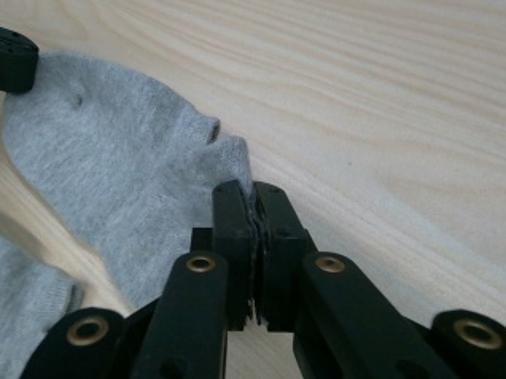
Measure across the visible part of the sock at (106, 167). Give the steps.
Real size ≈ 8.0 cm
Edges: (62, 219), (172, 91)
Size in pixels = √((172 - 62)² + (219 - 91)²) = 169 px
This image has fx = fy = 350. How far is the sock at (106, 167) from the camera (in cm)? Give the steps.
Depth = focal length × real size / size in pixels = 350 × 8.0 / 169 = 16.6 cm
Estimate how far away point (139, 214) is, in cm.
14.8
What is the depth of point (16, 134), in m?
0.177
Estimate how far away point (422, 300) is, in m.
0.123
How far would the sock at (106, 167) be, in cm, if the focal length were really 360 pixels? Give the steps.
Depth = focal length × real size / size in pixels = 360 × 8.0 / 169 = 17.0 cm
